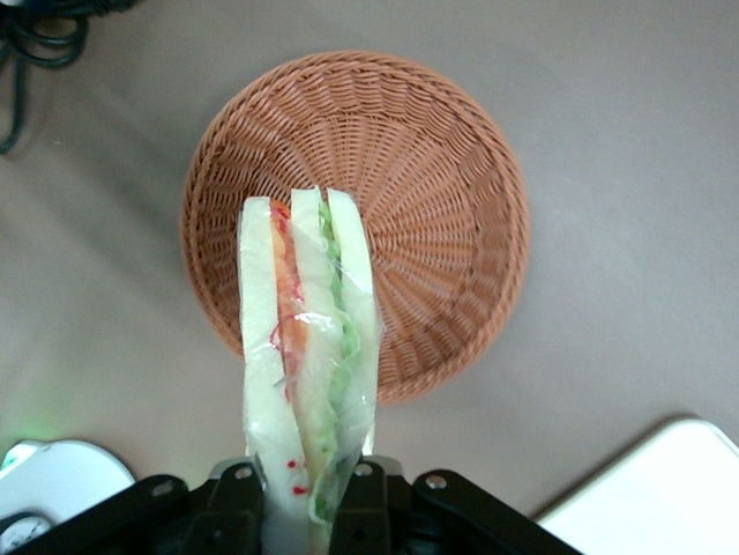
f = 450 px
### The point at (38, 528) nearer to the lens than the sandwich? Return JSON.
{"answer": false}

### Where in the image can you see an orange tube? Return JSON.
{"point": null}

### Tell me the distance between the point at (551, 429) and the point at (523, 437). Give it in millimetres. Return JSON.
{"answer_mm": 28}

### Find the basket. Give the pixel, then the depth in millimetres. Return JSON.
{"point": [439, 208], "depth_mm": 396}

